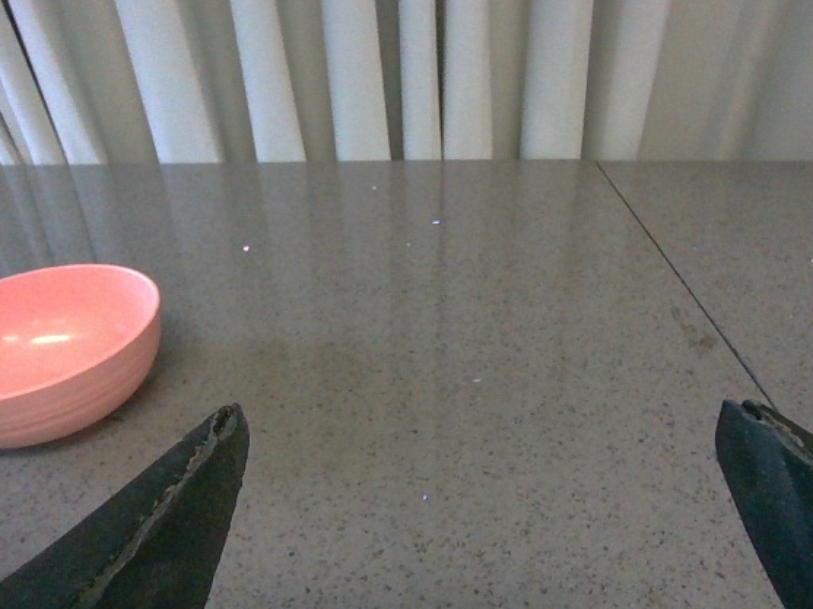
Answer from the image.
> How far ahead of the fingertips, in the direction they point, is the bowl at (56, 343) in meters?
about 0.213 m
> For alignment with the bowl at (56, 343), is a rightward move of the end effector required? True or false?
false
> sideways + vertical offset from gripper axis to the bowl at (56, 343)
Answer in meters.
left: 0.231 m, then down: 0.139 m
